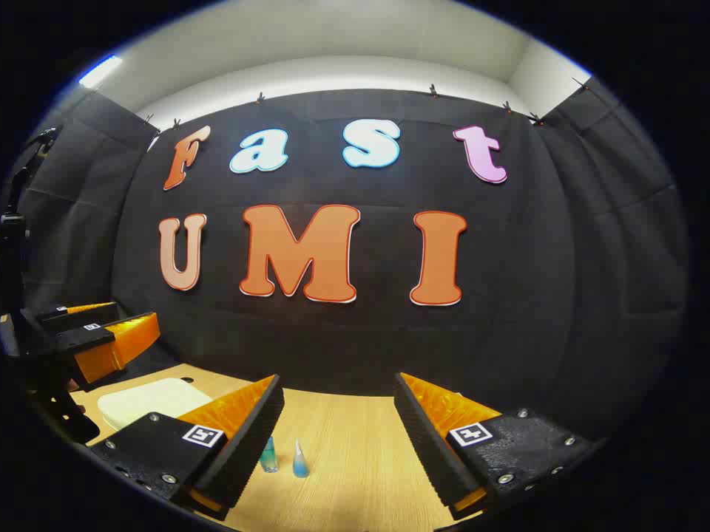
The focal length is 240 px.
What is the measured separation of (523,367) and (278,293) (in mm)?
913

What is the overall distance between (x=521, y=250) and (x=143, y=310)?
1456 millimetres

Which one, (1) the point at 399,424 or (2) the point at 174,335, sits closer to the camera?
(1) the point at 399,424

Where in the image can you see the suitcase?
(152, 399)

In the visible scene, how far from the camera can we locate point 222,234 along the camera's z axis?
26.54 inches

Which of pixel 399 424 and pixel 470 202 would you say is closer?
pixel 399 424

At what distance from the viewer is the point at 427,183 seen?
0.660m

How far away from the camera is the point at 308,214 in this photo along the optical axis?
2.179ft

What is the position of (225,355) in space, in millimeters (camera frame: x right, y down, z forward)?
(-446, 355, 678)

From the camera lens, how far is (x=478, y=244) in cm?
65.0

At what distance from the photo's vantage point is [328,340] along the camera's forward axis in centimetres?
65.7

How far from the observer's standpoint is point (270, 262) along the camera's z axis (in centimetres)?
65.9

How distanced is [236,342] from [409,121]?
1047 mm

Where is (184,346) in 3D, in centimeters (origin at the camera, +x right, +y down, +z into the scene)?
(-63.9, 34.8, 67.4)

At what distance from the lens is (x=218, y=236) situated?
0.674 meters

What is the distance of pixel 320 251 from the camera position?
0.651 m

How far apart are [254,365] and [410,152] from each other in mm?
944

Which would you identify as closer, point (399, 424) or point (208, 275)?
point (399, 424)
